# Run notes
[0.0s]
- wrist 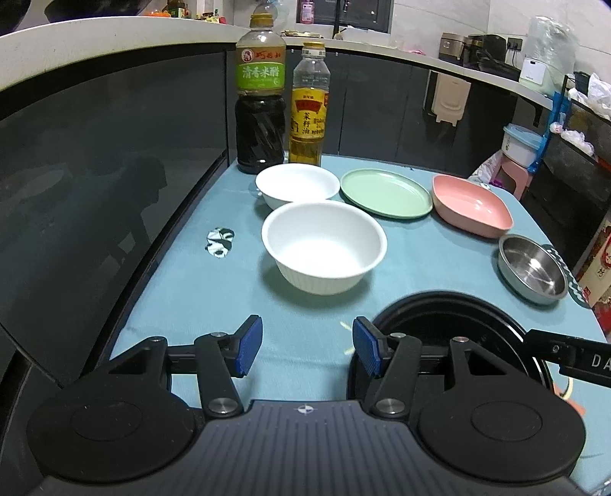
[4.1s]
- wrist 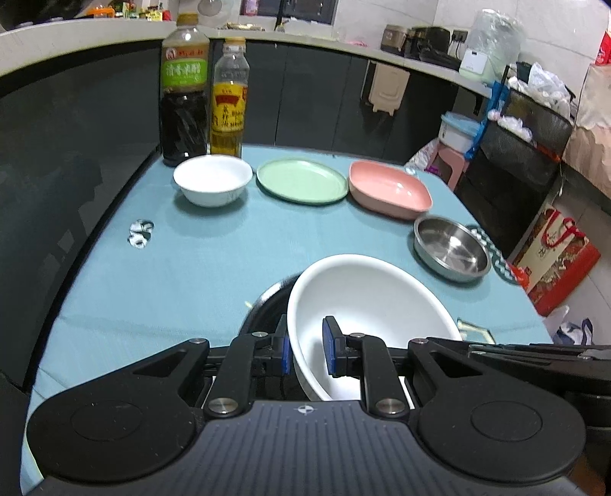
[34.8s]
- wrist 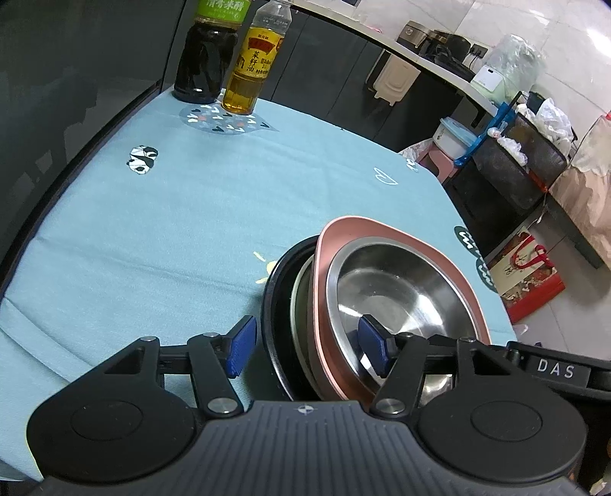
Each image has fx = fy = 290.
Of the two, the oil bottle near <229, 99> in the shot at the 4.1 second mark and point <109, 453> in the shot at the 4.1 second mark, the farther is the oil bottle near <229, 99> in the shot at the 4.1 second mark.
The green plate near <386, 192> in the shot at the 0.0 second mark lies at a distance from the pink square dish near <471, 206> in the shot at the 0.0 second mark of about 16 cm.
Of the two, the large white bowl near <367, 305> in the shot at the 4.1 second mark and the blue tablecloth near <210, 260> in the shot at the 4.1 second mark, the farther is the blue tablecloth.
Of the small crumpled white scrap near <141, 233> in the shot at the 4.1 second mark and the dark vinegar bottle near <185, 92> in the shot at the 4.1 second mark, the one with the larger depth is the dark vinegar bottle.
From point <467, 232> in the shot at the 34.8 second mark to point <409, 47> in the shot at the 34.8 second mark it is 156 cm.
